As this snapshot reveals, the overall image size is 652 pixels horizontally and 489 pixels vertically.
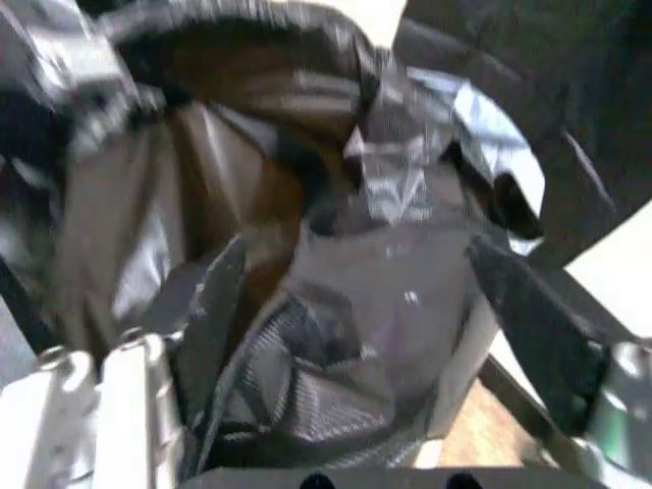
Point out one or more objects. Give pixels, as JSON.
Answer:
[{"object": "garbage bag", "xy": [387, 294]}]

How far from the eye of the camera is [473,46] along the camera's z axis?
0.36m

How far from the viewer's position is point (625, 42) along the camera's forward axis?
0.958ft

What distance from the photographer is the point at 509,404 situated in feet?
1.84

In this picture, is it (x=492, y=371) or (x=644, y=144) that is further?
(x=492, y=371)

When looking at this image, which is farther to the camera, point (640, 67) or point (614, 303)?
point (614, 303)

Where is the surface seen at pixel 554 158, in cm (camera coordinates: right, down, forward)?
(25.0, -7.0, 35.1)

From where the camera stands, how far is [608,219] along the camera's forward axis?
1.033 feet

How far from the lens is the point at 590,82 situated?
12.49 inches

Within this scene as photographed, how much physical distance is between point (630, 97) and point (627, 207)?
0.240 ft

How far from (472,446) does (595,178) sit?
13.95 inches

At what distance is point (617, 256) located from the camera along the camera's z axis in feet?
1.26

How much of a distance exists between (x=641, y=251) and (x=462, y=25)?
279 millimetres

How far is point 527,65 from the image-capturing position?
349 millimetres

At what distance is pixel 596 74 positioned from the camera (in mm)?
312

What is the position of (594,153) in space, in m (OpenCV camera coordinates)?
(0.267, -0.067, 0.320)

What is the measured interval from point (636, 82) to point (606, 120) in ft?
0.10

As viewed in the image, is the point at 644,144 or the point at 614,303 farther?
the point at 614,303
